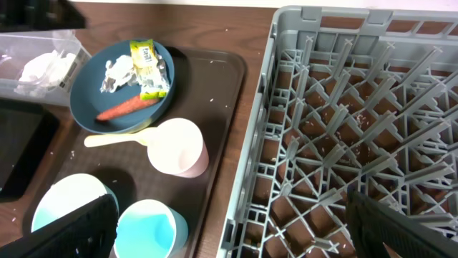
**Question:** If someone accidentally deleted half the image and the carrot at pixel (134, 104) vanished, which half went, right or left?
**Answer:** Left

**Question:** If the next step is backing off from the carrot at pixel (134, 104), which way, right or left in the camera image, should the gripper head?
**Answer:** Right

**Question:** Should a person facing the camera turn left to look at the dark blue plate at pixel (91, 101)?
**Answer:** No

